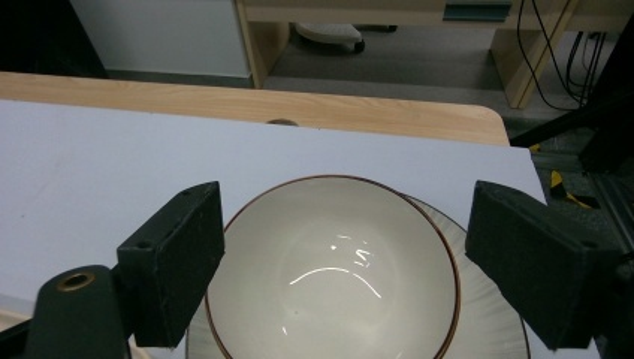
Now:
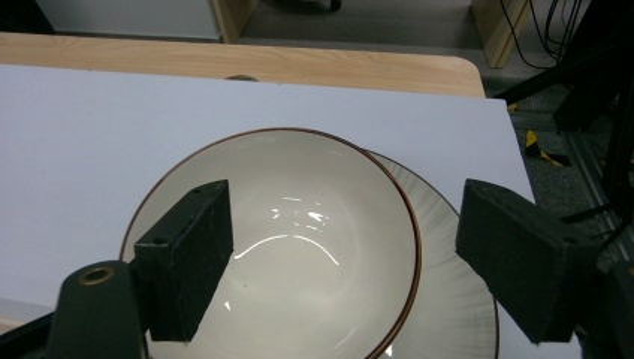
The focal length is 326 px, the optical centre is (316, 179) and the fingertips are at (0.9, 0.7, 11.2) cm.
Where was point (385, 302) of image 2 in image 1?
[427, 332]
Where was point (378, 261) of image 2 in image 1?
[419, 294]
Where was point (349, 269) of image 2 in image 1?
[390, 302]
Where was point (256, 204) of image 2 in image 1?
[305, 239]
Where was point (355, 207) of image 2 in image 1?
[396, 245]
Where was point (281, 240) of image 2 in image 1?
[328, 272]
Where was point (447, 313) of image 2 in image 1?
[482, 347]
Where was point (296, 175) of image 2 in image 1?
[343, 216]
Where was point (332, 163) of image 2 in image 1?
[376, 207]
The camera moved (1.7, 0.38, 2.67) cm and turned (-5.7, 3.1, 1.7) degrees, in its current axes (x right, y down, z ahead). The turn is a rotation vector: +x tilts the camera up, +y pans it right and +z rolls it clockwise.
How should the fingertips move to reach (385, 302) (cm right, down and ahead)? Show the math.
Match in image 1: (427, 332)
Lens distortion: small
With the camera's turn undone = (427, 332) rotated by (5.7, -3.1, -1.7) degrees = (407, 289)
Disparity in x = 407 - 385 = 22 px
Pixels from centre = 407 - 316 = 91 px
Depth = (focal length * move right - pixels from centre * move ahead) / disparity = (326 * 1.7 - 91 * 2.67) / 22 = (554.2 - 242.97) / 22 = 311.23 / 22 = 14.1 cm
Right of the camera = (x - centre x) * depth / focal length = (385 - 316) * 14.1 / 326 = 3.0 cm
Down from the camera = (y - centre y) * depth / focal length = (302 - 179) * 14.1 / 326 = 5.3 cm
From the fingertips = (right, down, depth) - fingertips = (3.0, 5.3, 14.1) - (0.9, 0.7, 11.2) = (2.1, 4.6, 2.9) cm
Would closing now pinch that exact spot? no
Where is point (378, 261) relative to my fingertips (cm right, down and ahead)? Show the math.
Match in image 1: (419, 294)
Lens distortion: small
With the camera's turn undone = (419, 294) rotated by (5.7, -3.1, -1.7) degrees = (400, 255)
Disparity in x = 400 - 378 = 22 px
Pixels from centre = 400 - 316 = 84 px
Depth = (focal length * move right - pixels from centre * move ahead) / disparity = (326 * 1.7 - 84 * 2.67) / 22 = (554.2 - 224.28) / 22 = 329.92 / 22 = 15.0 cm
Right of the camera = (x - centre x) * depth / focal length = (378 - 316) * 15.0 / 326 = 2.9 cm
Down from the camera = (y - centre y) * depth / focal length = (261 - 179) * 15.0 / 326 = 3.8 cm
From the fingertips = (right, down, depth) - fingertips = (2.9, 3.8, 15.0) - (0.9, 0.7, 11.2) = (2.0, 3.1, 3.8) cm
Would closing now pinch that exact spot? no
